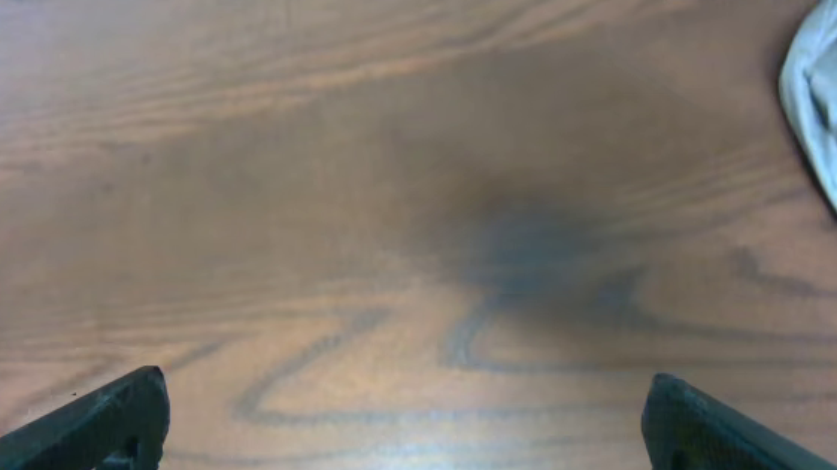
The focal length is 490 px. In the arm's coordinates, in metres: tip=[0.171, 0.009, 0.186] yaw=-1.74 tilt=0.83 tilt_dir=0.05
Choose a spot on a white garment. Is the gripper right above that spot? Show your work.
White garment: at (833, 82)
Where the gripper would land: (488, 418)
Offset right in the picture ≈ 0.209 m
Offset up in the picture ≈ 0.181 m
Picture right, in the arm's axes = (cos(yaw), sin(yaw)) = (cos(-1.74), sin(-1.74)) = (-0.168, -0.986)
Picture up, in the arm's axes = (-sin(yaw), cos(yaw)) = (0.986, -0.168)
Move = offset right × picture right + offset up × picture up = 0.209 × (-0.168, -0.986) + 0.181 × (0.986, -0.168) = (0.143, -0.236) m
New position = tip + move = (0.171, 0.009) + (0.143, -0.236) = (0.314, -0.227) m
Length of the move = √(0.143² + (-0.236)²) = 0.276 m
Lined up (within 0.02 m)? 0.276 ≥ 0.02, so no
